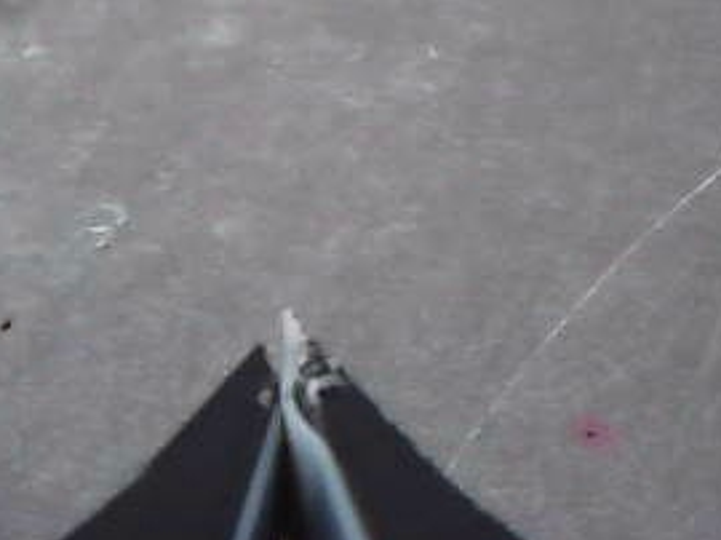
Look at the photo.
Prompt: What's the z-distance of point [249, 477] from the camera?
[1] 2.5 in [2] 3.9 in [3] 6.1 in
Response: [2]

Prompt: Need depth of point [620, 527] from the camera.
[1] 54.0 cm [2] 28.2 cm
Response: [2]

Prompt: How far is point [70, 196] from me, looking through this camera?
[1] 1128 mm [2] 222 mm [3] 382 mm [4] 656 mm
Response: [3]

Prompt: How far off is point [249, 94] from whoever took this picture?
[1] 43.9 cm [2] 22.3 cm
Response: [1]

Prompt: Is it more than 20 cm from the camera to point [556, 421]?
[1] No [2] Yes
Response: [2]

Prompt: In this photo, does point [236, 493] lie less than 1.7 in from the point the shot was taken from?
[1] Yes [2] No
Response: [2]

